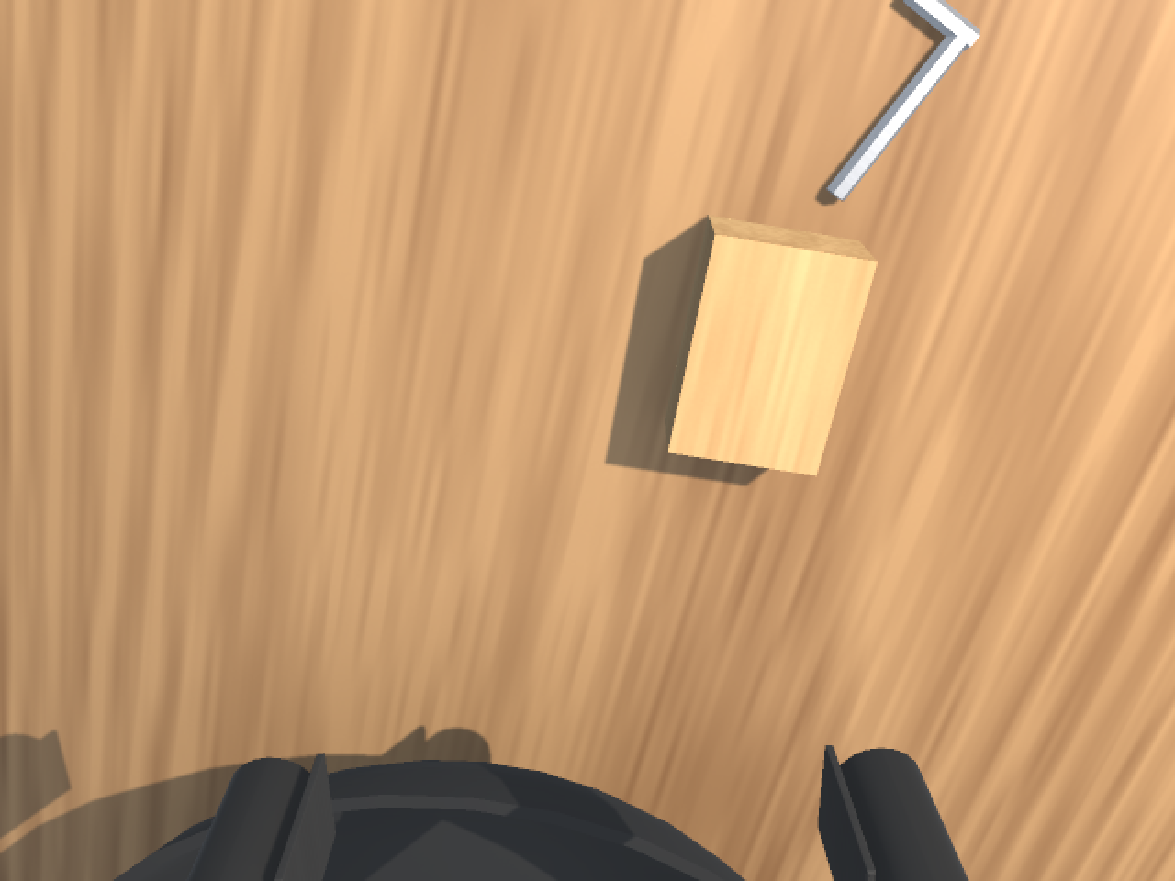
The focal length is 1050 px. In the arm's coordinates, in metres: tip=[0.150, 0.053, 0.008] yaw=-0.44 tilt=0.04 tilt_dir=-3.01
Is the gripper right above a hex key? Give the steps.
Hex key: pixel (913, 92)
Going straight down, the gripper lands at: (590, 505)
Offset right in the image ≈ 0.058 m
Offset up in the image ≈ 0.085 m
Image right, in the arm's axes = (cos(yaw), sin(yaw)) = (cos(-0.44), sin(-0.44)) = (0.905, -0.426)
Image up, in the arm's axes = (-sin(yaw), cos(yaw)) = (0.426, 0.905)
Move = offset right · image right + offset up · image up = 0.058 · (0.905, -0.426) + 0.085 · (0.426, 0.905) = (0.089, 0.052) m
Target = tip + move = (0.150, 0.053) + (0.089, 0.052) = (0.239, 0.105) m
Length of the move = √(0.089² + 0.052²) = 0.103 m
Lined up (within 0.02 m)? 0.103 ≥ 0.02, so no
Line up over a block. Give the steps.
Block: pixel (766, 344)
Going straight down, the gripper lands at: (590, 505)
Offset right in the image ≈ 0.033 m
Offset up in the image ≈ 0.042 m
Image right, in the arm's axes = (cos(yaw), sin(yaw)) = (cos(-0.44), sin(-0.44)) = (0.905, -0.426)
Image up, in the arm's axes = (-sin(yaw), cos(yaw)) = (0.426, 0.905)
Move = offset right · image right + offset up · image up = 0.033 · (0.905, -0.426) + 0.042 · (0.426, 0.905) = (0.048, 0.024) m
Target = tip + move = (0.150, 0.053) + (0.048, 0.024) = (0.198, 0.077) m
Length of the move = √(0.048² + 0.024²) = 0.054 m
Already lined up (within 0.02 m)? 0.054 ≥ 0.02, so no
